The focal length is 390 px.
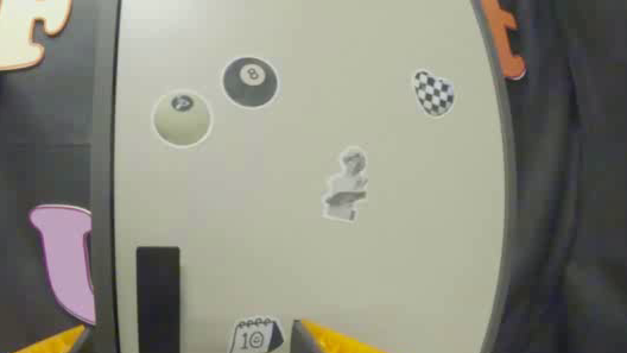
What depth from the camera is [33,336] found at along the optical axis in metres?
0.552

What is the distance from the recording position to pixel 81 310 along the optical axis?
586 mm

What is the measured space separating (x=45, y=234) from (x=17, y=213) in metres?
0.077

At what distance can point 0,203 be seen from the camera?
55.8 cm

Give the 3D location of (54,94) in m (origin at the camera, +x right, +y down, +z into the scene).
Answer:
(-0.483, -0.187, 0.606)

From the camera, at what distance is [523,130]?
95.9cm

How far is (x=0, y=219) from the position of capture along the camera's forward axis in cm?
55.5

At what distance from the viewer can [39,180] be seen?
1.925ft

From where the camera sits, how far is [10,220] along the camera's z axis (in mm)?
562

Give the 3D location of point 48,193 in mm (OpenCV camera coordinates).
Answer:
(-478, 36, 590)

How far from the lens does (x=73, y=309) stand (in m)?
0.581

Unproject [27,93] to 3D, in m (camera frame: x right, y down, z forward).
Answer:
(-0.541, -0.194, 0.591)

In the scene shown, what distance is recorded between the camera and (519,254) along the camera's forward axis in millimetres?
952
